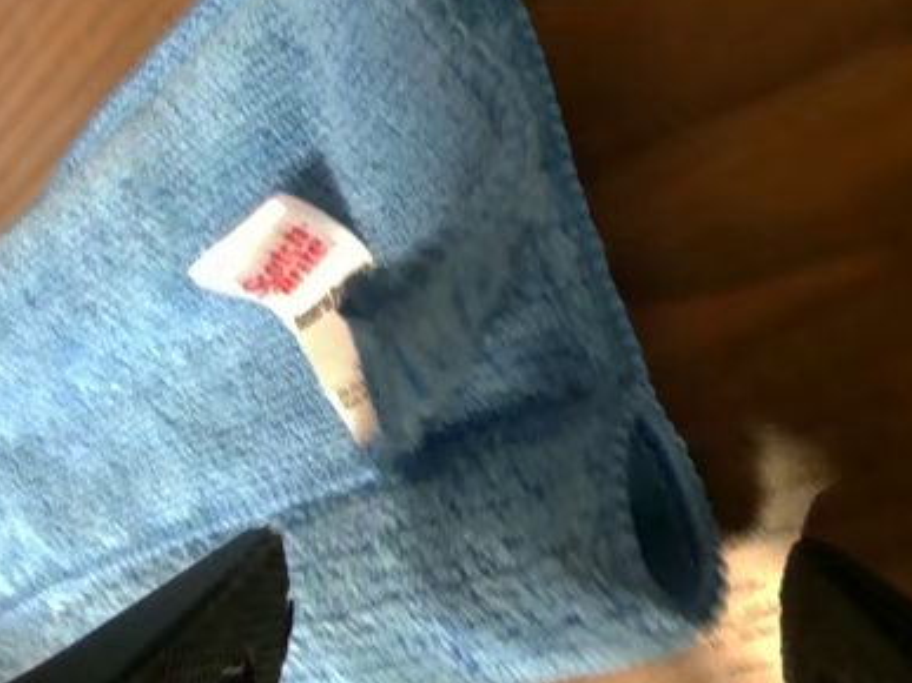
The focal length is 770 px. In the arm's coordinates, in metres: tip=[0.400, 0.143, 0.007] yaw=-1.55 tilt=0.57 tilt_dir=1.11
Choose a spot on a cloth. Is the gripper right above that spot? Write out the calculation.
Cloth: pixel (86, 425)
Going straight down, the gripper lands at: (531, 595)
Gap right in the image ≈ -0.099 m
Gap up in the image ≈ 0.004 m
Image right, in the arm's axes = (cos(yaw), sin(yaw)) = (cos(-1.55), sin(-1.55)) = (0.021, -1.000)
Image up, in the arm's axes = (-sin(yaw), cos(yaw)) = (1.000, 0.021)
Move = gap right × image right + gap up × image up = -0.099 × (0.021, -1.000) + 0.004 × (1.000, 0.021) = (0.002, 0.099) m
New position = tip + move = (0.400, 0.143) + (0.002, 0.099) = (0.402, 0.242) m
Length of the move = √(0.002² + 0.099²) = 0.099 m
Lined up (within 0.02 m)? 0.099 ≥ 0.02, so no
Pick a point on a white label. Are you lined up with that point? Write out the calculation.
White label: pixel (286, 260)
Going straight down, the gripper lands at: (531, 595)
Gap right in the image ≈ -0.042 m
Gap up in the image ≈ 0.039 m
Image right, in the arm's axes = (cos(yaw), sin(yaw)) = (cos(-1.55), sin(-1.55)) = (0.021, -1.000)
Image up, in the arm's axes = (-sin(yaw), cos(yaw)) = (1.000, 0.021)
Move = gap right × image right + gap up × image up = -0.042 × (0.021, -1.000) + 0.039 × (1.000, 0.021) = (0.038, 0.043) m
New position = tip + move = (0.400, 0.143) + (0.038, 0.043) = (0.438, 0.186) m
Length of the move = √(0.038² + 0.043²) = 0.057 m
Lined up (within 0.02 m)? 0.057 ≥ 0.02, so no
